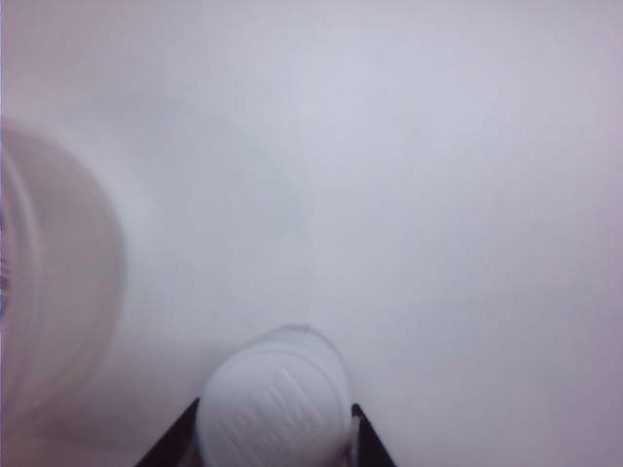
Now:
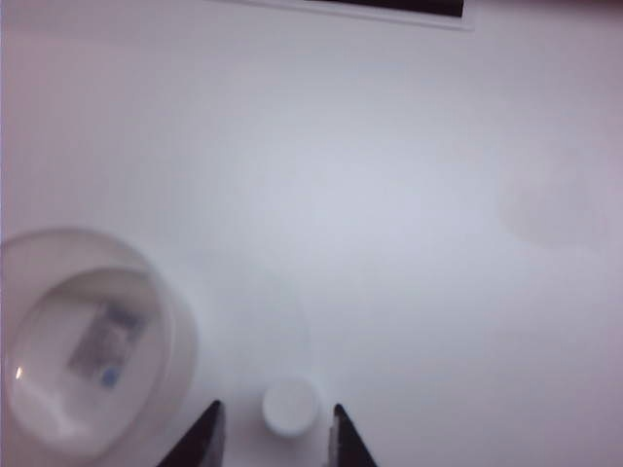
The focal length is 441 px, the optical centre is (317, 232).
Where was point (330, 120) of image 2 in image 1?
out of view
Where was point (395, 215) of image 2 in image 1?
[453, 22]
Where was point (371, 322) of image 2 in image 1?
[406, 211]
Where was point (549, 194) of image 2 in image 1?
out of view
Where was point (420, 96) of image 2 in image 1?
out of view
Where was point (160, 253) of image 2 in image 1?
[47, 100]
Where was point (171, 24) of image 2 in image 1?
out of view
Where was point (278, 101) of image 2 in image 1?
out of view
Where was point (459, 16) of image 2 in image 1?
out of view
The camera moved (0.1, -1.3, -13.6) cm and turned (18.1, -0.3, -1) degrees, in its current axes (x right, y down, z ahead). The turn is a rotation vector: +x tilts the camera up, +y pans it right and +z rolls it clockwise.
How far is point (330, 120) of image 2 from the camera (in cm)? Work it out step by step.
In image 1: out of view, so can't triangulate
Estimated depth ≈ 39.0 cm
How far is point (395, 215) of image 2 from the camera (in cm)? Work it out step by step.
In image 1: (453, 22)
Lens distortion: small
Without the rotation = (453, 22) rotated by (-18.1, 0.3, 1) degrees = (445, 177)
Shift in x = 445 - 395 = 50 px
Pixels from centre = 445 - 317 = 128 px
Depth = (focal length × move right - pixels from centre × move ahead) / shift = (441 × 0.1 - 128 × (-13.6)) / 50 = (44.1 - (-1740.8)) / 50 = 1784.9 / 50 = 35.7 cm
